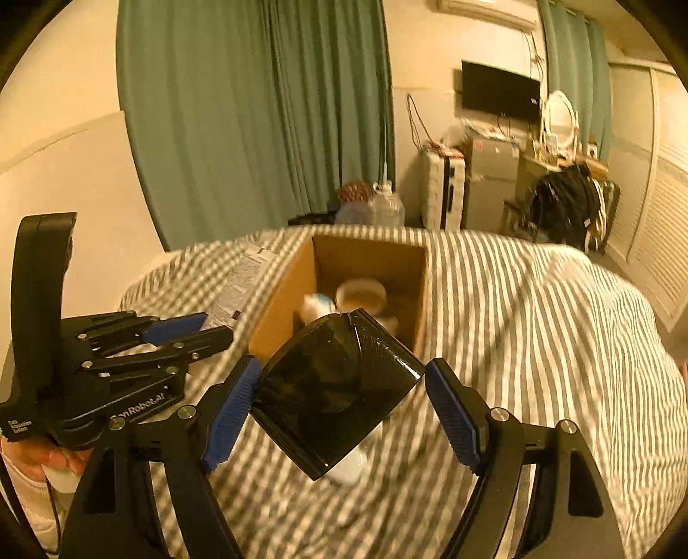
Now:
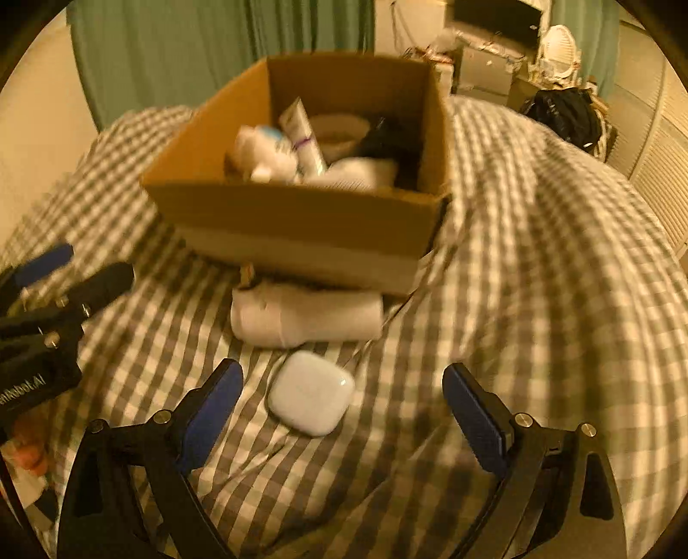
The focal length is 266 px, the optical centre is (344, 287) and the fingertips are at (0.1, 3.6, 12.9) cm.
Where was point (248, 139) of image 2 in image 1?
[311, 305]
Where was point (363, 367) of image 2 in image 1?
[372, 451]
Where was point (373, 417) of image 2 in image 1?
[376, 476]
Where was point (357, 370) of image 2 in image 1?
[369, 452]
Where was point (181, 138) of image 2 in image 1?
[269, 314]
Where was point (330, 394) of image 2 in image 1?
[352, 464]
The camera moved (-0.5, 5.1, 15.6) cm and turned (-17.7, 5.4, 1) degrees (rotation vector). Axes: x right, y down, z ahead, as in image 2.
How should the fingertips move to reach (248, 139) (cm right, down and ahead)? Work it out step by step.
Match in image 1: (311, 305)
Lens distortion: too large to triangulate
Depth by eye: about 18.7 cm
Right of the camera: about -8.0 cm
Down from the camera: about -12.5 cm
From the fingertips = (right, down, depth) - fingertips = (-8.0, -12.5, 18.7) - (0.1, 3.6, 12.9) = (-8.1, -16.1, 5.8) cm
Between the fingers? no
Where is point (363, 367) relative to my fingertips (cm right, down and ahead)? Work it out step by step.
Match in image 1: (372, 451)
Lens distortion: too large to triangulate
Depth by eye: about 17.1 cm
Right of the camera: about 1.3 cm
Down from the camera: about 5.3 cm
From the fingertips = (right, down, depth) - fingertips = (1.3, 5.3, 17.1) - (0.1, 3.6, 12.9) = (1.2, 1.7, 4.2) cm
Between the fingers? no
